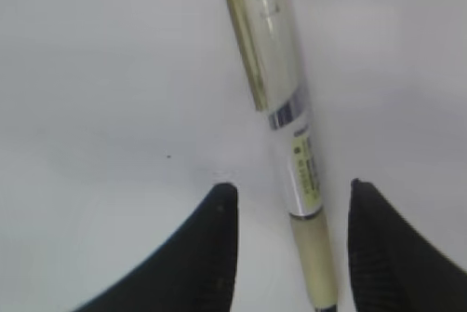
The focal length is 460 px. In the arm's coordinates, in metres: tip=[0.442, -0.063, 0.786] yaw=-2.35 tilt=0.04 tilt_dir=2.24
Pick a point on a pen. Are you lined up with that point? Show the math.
Pen: pixel (281, 140)
Going straight down, the gripper lands at: (294, 176)
Error right in the image ≈ -0.004 m
Error up in the image ≈ 0.011 m
Image right, in the arm's axes = (cos(yaw), sin(yaw)) = (cos(-2.35), sin(-2.35)) = (-0.703, -0.711)
Image up, in the arm's axes = (-sin(yaw), cos(yaw)) = (0.711, -0.703)
Move = error right × image right + error up × image up = -0.004 × (-0.703, -0.711) + 0.011 × (0.711, -0.703) = (0.011, -0.005) m
Target = tip + move = (0.442, -0.063) + (0.011, -0.005) = (0.453, -0.068) m
Distance to move = √(0.011² + (-0.005)²) = 0.012 m
Lined up (within 0.02 m)? 0.012 < 0.02, so yes
